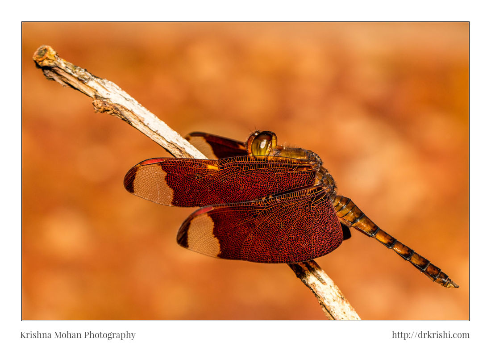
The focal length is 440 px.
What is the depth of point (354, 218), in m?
0.074
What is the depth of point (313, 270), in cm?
6.7
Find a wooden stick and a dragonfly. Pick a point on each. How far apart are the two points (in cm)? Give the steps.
Wooden stick: at (180, 149), depth: about 6.9 cm
Dragonfly: at (261, 202), depth: about 6.6 cm
Offset across the image: about 1.5 cm
Depth offset = 6.9 - 6.6 = 0.3 cm
Distance = sqrt(offset across the image^2 + depth offset^2) = sqrt(1.5^2 + 0.3^2) = 1.5 cm
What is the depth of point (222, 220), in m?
0.065
